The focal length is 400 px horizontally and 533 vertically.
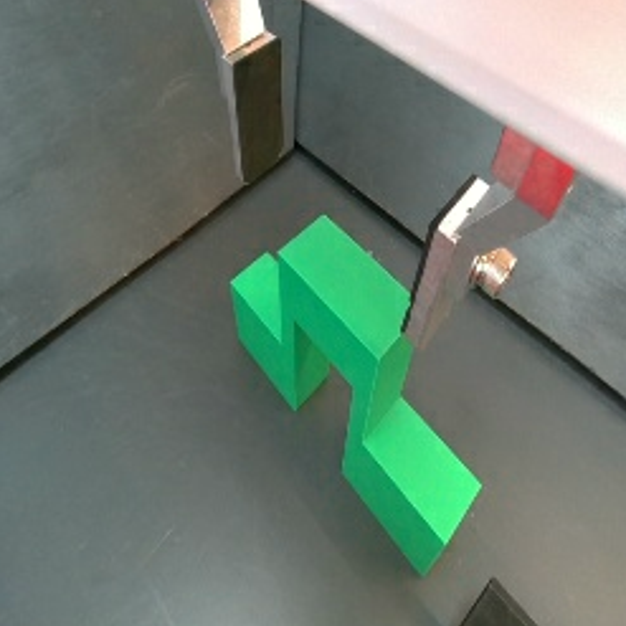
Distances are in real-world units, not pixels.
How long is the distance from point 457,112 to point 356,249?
0.554 ft

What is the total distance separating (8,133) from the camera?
0.838ft

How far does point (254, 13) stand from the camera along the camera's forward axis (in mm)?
140

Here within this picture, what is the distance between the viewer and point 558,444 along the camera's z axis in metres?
0.248

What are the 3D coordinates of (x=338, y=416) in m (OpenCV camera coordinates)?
(0.016, 0.050, 0.254)

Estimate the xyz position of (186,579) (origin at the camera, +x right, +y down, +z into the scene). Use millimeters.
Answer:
(-66, 105, 206)

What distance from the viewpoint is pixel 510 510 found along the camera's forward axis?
0.747 ft

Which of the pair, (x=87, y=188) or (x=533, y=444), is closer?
(x=533, y=444)

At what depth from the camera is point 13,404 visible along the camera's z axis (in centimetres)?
25.1

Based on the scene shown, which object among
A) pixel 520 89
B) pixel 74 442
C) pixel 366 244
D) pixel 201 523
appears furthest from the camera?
pixel 366 244

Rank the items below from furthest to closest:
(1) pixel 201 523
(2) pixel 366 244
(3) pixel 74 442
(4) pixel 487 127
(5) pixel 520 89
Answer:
(2) pixel 366 244 → (4) pixel 487 127 → (3) pixel 74 442 → (1) pixel 201 523 → (5) pixel 520 89

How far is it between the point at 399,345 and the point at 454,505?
6.6 centimetres

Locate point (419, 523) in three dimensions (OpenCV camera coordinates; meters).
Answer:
(0.050, 0.074, 0.186)

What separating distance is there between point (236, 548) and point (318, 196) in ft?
0.760

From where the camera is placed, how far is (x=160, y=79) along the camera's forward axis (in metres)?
0.309

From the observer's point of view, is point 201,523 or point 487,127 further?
point 487,127

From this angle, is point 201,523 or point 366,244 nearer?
point 201,523

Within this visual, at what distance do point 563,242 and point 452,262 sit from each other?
213 mm

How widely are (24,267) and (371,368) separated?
24.4 cm

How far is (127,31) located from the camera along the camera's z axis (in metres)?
0.294

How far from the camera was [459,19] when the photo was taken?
0.068 m

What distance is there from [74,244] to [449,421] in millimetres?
274

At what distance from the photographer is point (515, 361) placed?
0.278 m
